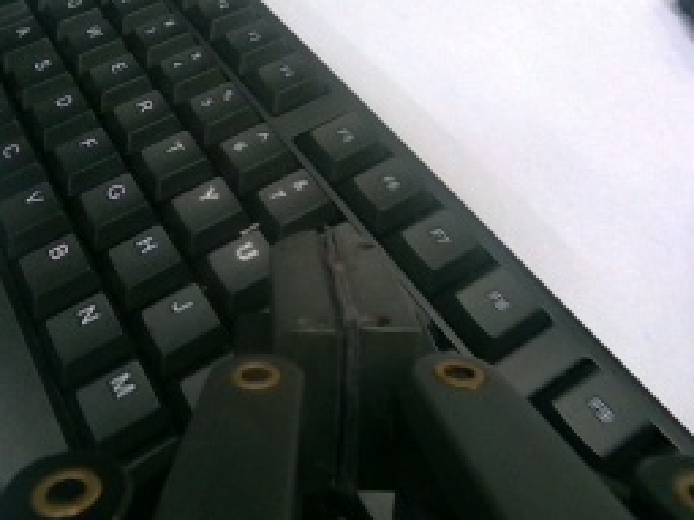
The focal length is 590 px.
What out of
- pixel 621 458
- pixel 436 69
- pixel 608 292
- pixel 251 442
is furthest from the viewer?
pixel 436 69

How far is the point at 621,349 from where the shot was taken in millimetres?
155

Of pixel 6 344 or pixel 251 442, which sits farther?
pixel 6 344

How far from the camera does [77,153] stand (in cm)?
14.6

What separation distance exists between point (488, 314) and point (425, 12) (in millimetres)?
134

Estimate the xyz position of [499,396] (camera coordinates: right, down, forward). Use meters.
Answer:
(0.017, 0.015, 0.070)

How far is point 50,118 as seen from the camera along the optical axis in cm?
15.3

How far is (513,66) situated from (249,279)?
0.422 ft

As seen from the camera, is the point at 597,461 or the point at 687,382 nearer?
the point at 597,461

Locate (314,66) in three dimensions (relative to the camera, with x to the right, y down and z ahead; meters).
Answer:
(-0.010, -0.056, 0.170)

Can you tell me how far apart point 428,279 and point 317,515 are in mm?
59

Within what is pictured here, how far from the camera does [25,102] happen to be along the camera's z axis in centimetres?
15.6

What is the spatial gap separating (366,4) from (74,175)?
5.10 inches

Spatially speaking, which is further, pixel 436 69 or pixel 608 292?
pixel 436 69

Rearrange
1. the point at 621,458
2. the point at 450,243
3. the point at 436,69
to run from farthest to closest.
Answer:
the point at 436,69 > the point at 450,243 > the point at 621,458

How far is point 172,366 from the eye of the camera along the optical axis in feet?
0.40

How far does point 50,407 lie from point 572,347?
4.27 inches

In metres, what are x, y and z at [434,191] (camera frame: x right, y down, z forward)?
(0.021, -0.017, 0.149)

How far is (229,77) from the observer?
0.552 feet

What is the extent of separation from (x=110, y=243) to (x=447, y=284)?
0.08 m

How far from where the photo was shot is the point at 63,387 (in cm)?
11.8

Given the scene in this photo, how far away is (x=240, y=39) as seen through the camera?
0.565 ft

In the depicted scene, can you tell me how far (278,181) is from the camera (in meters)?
0.14
